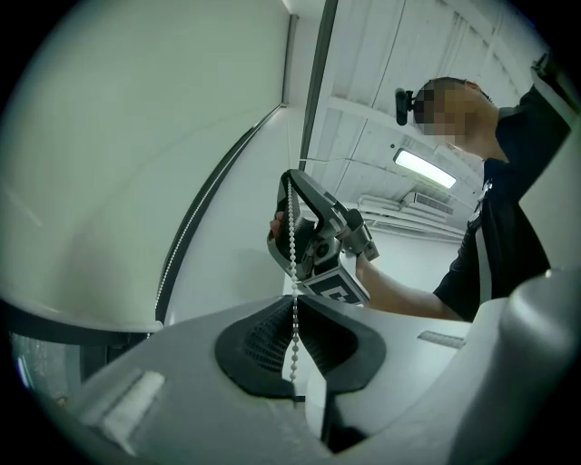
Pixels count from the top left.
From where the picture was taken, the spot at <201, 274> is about 24.7 cm away.
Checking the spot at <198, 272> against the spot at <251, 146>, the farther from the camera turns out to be the spot at <251, 146>.
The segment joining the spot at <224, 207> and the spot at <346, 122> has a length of 161.0 cm.
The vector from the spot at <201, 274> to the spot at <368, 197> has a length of 228.7 cm.
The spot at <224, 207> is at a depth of 33.9 cm.
